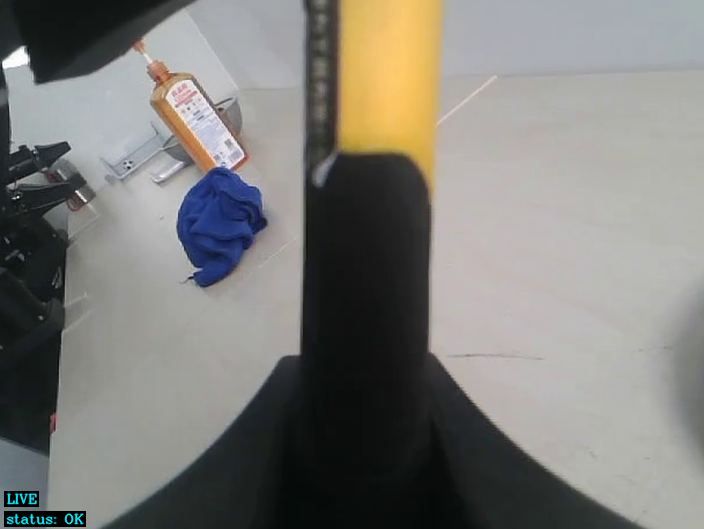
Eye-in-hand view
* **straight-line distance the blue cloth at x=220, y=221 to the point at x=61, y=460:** 33.0 centimetres
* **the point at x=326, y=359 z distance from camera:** 7.8 centimetres
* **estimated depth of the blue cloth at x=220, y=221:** 76.6 centimetres
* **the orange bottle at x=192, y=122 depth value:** 108.7 centimetres
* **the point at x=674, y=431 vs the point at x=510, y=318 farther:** The point at x=510, y=318
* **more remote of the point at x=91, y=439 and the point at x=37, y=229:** The point at x=37, y=229
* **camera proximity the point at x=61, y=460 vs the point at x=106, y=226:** The point at x=61, y=460
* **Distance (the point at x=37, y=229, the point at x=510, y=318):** 131.5 centimetres
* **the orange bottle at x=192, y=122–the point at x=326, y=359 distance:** 109.1 centimetres
